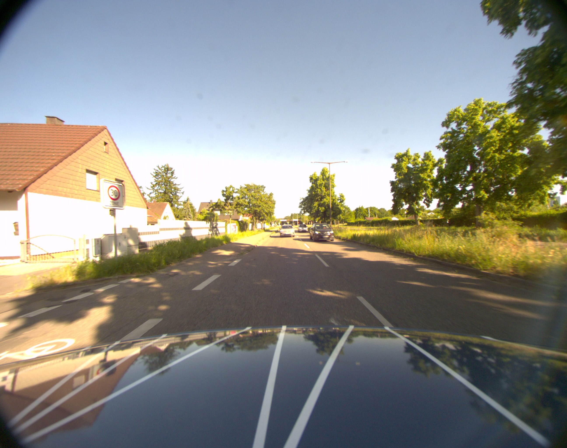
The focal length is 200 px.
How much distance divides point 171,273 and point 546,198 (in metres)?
29.9

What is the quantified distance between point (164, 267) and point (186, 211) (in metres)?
68.0

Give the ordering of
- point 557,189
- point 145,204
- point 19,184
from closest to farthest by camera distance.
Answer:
point 19,184 → point 145,204 → point 557,189

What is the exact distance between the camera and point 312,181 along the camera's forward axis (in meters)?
38.1

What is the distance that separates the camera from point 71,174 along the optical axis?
10450 millimetres

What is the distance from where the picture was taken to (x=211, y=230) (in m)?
23.1

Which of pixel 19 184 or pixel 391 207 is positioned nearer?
pixel 19 184

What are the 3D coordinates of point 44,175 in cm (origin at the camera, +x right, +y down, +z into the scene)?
(-1095, -231, 907)

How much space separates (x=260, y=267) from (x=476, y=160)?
89.6ft

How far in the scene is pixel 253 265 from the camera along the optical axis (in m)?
8.37

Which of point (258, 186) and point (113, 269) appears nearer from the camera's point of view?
point (113, 269)

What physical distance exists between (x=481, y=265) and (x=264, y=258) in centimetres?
826

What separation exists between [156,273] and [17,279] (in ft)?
13.7

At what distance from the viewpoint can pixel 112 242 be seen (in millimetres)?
9551

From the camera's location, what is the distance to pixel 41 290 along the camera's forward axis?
17.5 feet

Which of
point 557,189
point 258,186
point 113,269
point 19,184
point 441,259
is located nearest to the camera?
point 113,269

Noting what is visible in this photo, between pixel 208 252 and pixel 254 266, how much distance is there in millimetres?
4946

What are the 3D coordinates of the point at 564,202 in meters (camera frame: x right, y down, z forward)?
(36.80, -3.11, 26.18)

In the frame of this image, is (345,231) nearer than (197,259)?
No

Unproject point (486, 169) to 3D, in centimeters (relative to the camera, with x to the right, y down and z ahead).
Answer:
(2293, -644, 2261)

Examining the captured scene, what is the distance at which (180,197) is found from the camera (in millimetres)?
66458

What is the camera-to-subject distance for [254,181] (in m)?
36.9

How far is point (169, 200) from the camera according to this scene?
6459 cm
